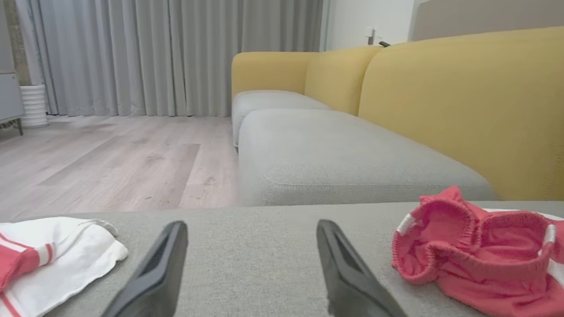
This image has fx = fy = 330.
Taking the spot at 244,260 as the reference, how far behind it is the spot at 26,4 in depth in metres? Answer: The distance from the camera to the spot at 26,4 minus the distance to the spot at 244,260 comes out to 2.86 m.
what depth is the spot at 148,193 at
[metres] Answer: The depth of the spot at 148,193 is 1.46 m.
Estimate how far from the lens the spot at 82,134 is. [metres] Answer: The spot at 82,134 lies at roughly 2.60 m from the camera.
